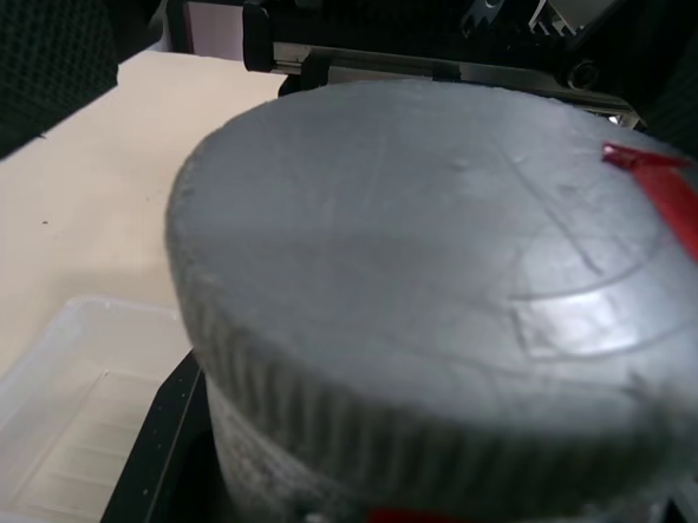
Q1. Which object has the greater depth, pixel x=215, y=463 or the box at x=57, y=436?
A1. box at x=57, y=436

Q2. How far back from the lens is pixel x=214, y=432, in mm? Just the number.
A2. 60

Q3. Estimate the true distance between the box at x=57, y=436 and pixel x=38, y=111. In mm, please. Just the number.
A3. 194

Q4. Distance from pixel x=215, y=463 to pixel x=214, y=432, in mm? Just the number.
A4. 7

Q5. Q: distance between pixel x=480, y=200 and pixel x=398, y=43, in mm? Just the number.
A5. 60

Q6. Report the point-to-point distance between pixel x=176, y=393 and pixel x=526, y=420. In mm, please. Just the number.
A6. 49

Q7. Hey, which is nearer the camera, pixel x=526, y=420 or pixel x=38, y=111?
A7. pixel x=526, y=420

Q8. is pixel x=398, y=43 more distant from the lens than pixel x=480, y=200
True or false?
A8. true

